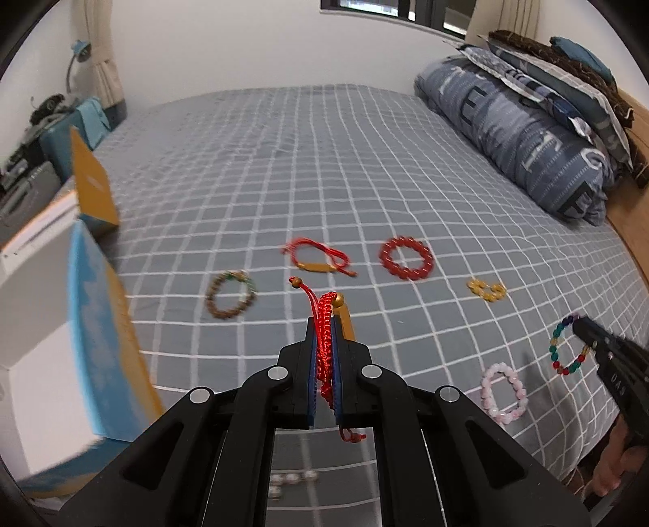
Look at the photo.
Estimate depth: the spot at column 493, row 147. A rough figure will do. Answer in a sentence. Answer: The spot at column 493, row 147 is at a depth of 587 mm.
At what distance from the camera does the spot at column 409, row 183 appear? A rough figure will do. Answer in a sentence. Answer: The spot at column 409, row 183 lies at roughly 475 mm from the camera.
Estimate the distance between the camera and the spot at column 396, row 271. A rough figure will do. Answer in a sentence. Answer: The distance from the camera to the spot at column 396, row 271 is 301 mm.
What's the camera's distance to the spot at column 321, row 419? A rough figure will do. Answer in a sentence. Answer: The spot at column 321, row 419 sits 188 mm from the camera.
